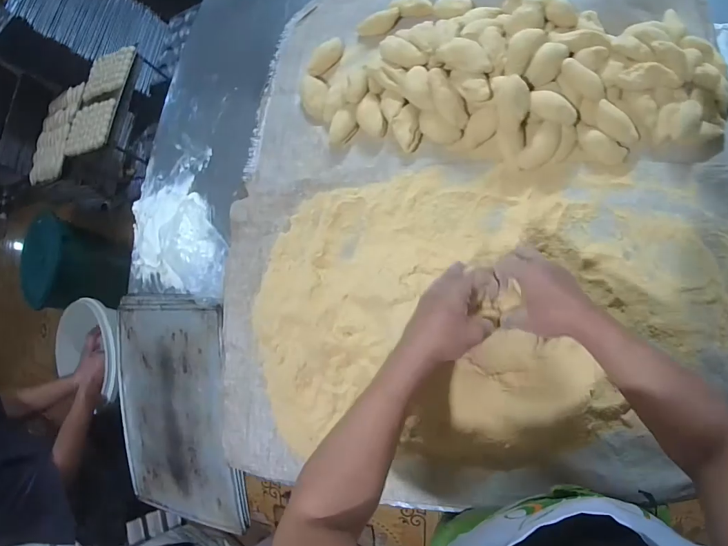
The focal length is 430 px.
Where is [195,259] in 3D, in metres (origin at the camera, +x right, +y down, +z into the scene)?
(-0.325, -0.018, 0.768)

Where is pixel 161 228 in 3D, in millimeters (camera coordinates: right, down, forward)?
(-408, -77, 775)

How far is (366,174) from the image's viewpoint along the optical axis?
699mm

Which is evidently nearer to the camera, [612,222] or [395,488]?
[612,222]

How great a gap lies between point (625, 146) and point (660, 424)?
1.419ft

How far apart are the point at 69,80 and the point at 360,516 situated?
204.3cm

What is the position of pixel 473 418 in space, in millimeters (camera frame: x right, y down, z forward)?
(146, 208, 559)

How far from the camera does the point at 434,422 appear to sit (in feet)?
1.903

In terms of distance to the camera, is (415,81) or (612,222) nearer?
(612,222)

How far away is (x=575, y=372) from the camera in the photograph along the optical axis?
529 mm

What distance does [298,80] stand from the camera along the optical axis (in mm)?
763

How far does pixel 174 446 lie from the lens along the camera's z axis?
0.764 metres

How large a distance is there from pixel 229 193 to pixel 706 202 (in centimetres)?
85.1

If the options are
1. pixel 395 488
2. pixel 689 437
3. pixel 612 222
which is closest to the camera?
pixel 689 437

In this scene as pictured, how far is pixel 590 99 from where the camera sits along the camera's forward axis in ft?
1.809

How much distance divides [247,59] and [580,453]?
0.979 metres

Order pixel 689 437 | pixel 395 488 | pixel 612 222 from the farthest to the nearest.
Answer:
pixel 395 488
pixel 612 222
pixel 689 437

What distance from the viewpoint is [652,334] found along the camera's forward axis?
52.0 cm

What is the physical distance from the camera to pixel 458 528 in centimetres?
53.1

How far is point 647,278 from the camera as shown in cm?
52.9

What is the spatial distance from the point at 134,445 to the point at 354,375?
1.914 feet

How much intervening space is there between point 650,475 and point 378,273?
532mm
